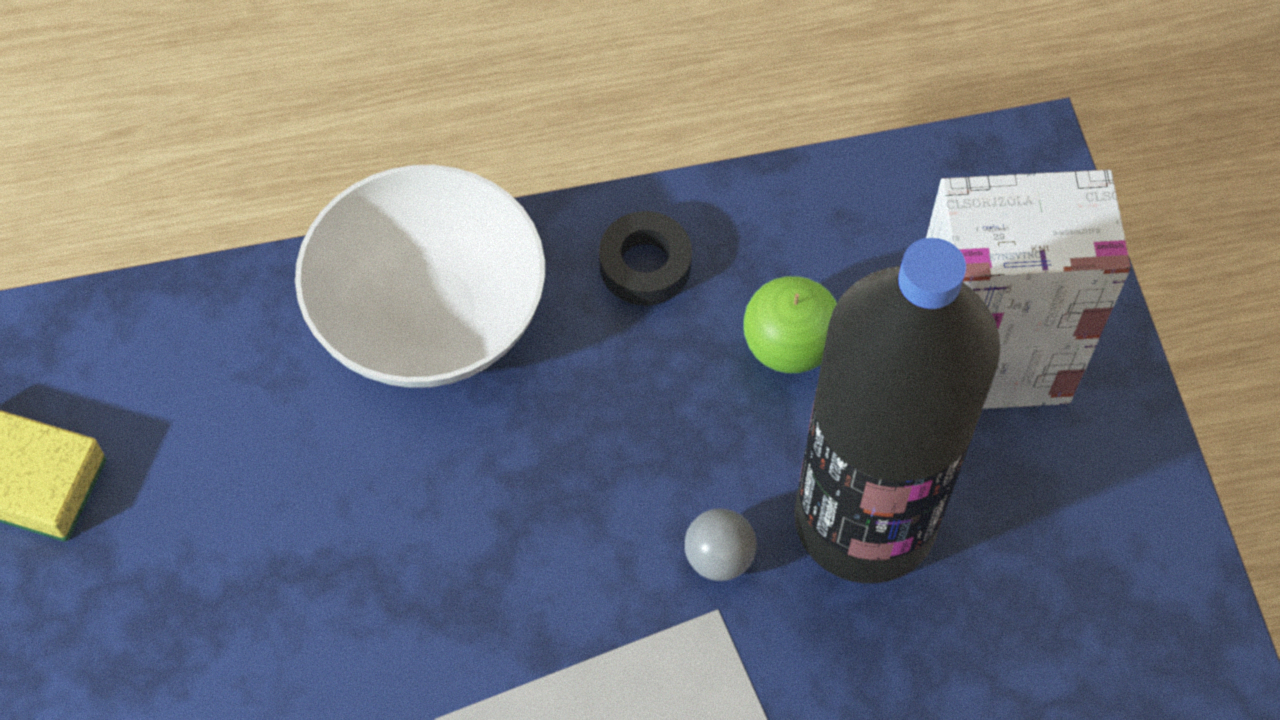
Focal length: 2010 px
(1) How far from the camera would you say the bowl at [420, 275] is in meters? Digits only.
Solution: 1.30
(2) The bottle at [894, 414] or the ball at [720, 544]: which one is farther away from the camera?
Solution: ball
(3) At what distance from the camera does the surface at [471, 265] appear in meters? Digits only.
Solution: 1.30
